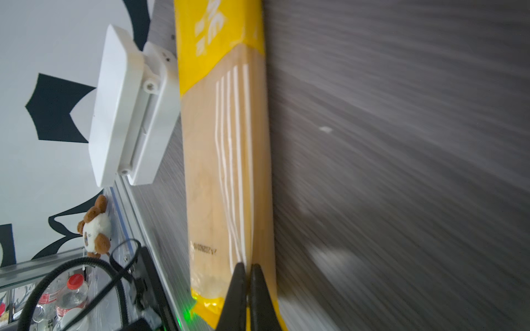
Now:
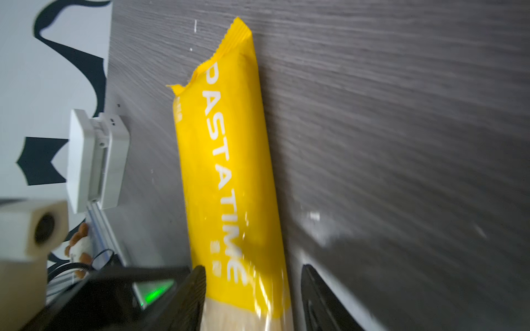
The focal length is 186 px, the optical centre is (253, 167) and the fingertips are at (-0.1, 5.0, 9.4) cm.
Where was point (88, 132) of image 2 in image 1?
[134, 59]
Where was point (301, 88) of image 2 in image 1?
out of view
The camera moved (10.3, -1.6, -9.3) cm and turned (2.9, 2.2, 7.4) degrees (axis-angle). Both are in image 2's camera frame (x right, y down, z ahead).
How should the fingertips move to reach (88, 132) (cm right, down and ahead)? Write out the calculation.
Match in image 1: (134, 59)
Lens distortion: small
Corrected for the turn = (134, 59) rotated by (-2.9, -2.2, -7.4) degrees = (114, 85)
Shift in y = 85 - 132 = -47 px
Pixels from centre = 85 - 167 = -82 px
Depth = (focal length * move down - pixels from centre * move ahead) / shift = (186 * (-1.6) - (-82) * (-9.3)) / (-47) = (-297.6 - 762.6) / (-47) = -1060.2 / (-47) = 22.6 cm
Right of the camera ≈ -20.0 cm
Down from the camera ≈ -4.0 cm
From the fingertips = (right, down, depth) - fingertips = (-20.0, -4.0, 22.6) - (-0.1, 5.0, 9.4) = (-19.9, -9.0, 13.2) cm
Between the fingers? no
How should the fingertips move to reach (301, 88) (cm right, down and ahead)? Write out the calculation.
Match in image 1: out of view, so can't triangulate
Depth ≈ 10.7 cm
Right of the camera ≈ 2.8 cm
Down from the camera ≈ -4.2 cm
From the fingertips = (right, down, depth) - fingertips = (2.8, -4.2, 10.7) - (-0.1, 5.0, 9.4) = (2.9, -9.2, 1.3) cm
Between the fingers? no
